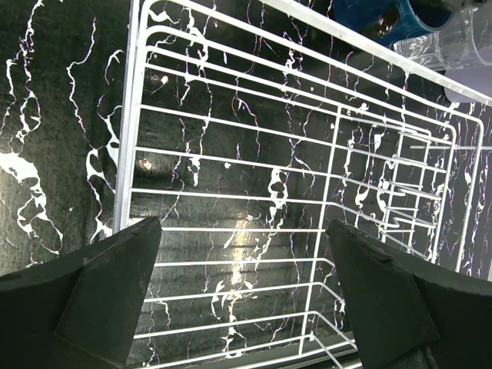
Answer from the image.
- the blue cup at pixel 387,22 approach-axis distance ahead of gripper: 0.207 m
- forward distance from fingertips along the approach axis to the dish rack at pixel 403,177: 0.196 m
- the dish rack at pixel 403,177 left/right of gripper: right
